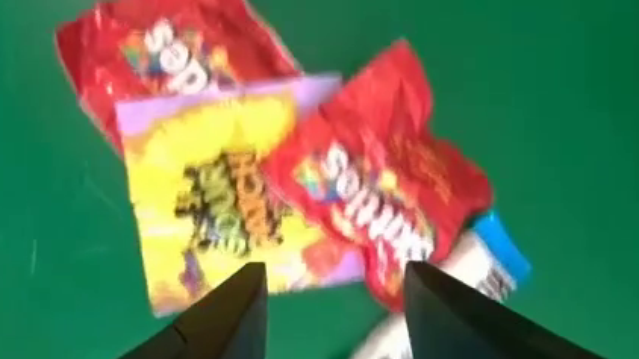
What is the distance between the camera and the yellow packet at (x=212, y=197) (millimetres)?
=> 167 millimeters
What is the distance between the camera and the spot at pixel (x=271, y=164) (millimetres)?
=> 171 millimeters
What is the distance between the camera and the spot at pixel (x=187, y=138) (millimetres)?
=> 166 millimeters
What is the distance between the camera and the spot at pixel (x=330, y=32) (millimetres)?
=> 191 millimeters
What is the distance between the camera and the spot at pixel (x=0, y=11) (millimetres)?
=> 164 millimeters
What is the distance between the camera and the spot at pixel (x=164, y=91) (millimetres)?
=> 167 millimeters
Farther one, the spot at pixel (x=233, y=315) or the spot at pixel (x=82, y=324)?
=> the spot at pixel (x=82, y=324)
